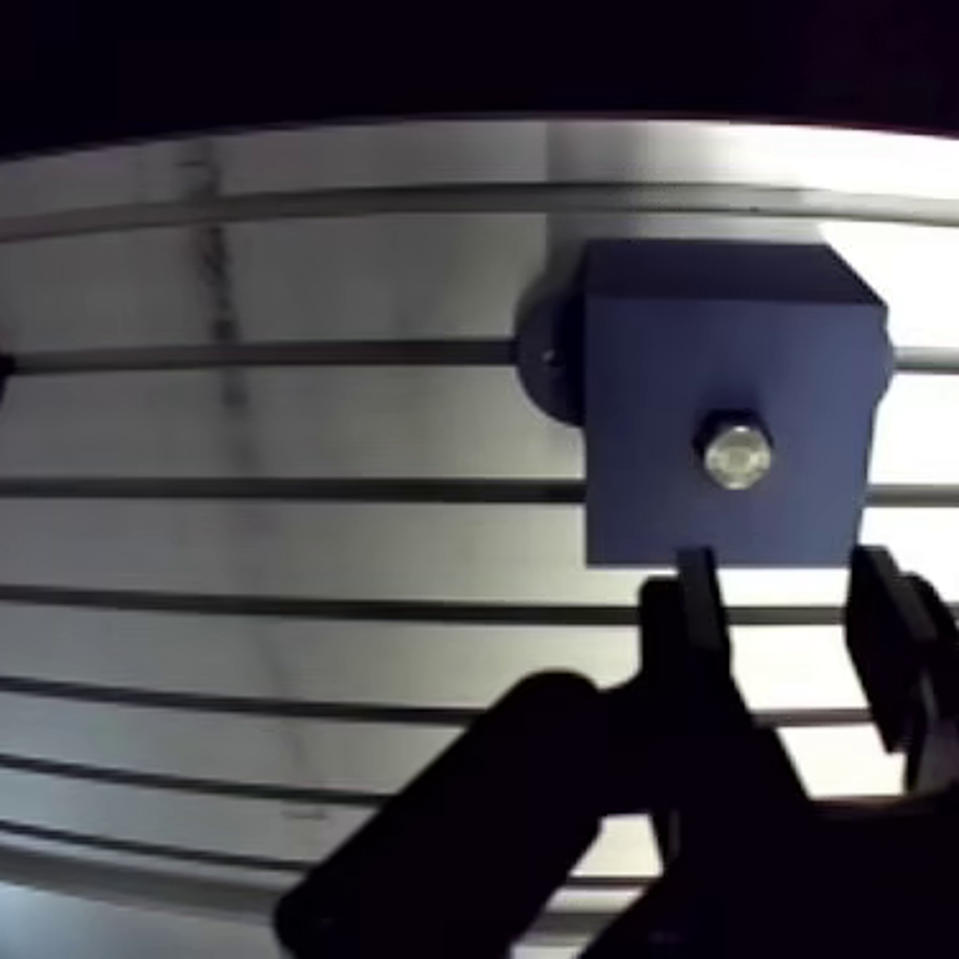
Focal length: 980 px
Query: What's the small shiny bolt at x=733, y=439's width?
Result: Approximately 1.8 centimetres
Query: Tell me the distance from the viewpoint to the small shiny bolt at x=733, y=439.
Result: Approximately 23.9 centimetres
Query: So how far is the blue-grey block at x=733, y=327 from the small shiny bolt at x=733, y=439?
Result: Approximately 2.8 centimetres
